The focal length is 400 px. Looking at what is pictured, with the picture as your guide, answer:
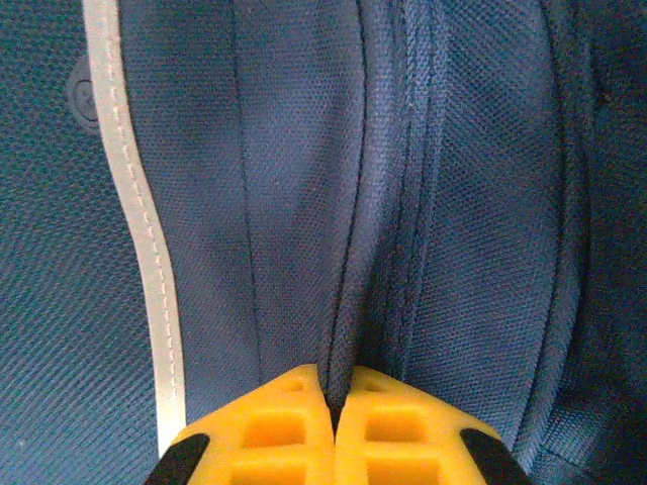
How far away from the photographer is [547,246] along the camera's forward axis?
8.7 cm

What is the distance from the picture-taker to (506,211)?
0.087 metres

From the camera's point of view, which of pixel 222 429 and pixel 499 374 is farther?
pixel 499 374

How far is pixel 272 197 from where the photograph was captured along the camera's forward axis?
0.289 ft

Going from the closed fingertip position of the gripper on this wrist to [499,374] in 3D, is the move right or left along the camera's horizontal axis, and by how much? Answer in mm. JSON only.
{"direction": "right", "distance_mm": 40}

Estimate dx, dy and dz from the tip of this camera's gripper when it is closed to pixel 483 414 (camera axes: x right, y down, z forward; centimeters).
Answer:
(3.7, 0.8, 0.2)

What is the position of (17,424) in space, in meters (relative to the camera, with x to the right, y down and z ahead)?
(-0.079, 0.046, 0.099)

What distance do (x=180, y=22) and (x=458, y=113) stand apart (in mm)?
60

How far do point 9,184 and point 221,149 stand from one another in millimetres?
50

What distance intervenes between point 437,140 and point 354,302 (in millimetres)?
37

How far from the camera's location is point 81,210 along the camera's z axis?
92 millimetres

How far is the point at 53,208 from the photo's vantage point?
0.299 ft

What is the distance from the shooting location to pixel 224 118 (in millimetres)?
84

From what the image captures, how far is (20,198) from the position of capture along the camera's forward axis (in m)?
0.090

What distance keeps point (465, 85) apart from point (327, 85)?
28 millimetres

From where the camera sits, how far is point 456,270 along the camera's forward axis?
3.53 inches

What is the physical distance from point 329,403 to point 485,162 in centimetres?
6.0

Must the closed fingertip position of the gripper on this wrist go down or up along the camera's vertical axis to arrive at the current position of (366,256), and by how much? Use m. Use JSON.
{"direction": "up", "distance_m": 0.032}

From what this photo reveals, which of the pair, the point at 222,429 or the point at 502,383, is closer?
the point at 222,429

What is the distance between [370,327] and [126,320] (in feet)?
0.201

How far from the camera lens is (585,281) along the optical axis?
3.51 inches

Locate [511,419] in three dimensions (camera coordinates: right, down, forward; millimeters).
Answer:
(45, 43, 95)

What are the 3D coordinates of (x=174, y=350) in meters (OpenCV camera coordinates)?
(-0.040, 0.028, 0.102)

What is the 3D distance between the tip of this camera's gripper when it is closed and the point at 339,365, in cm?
1.6
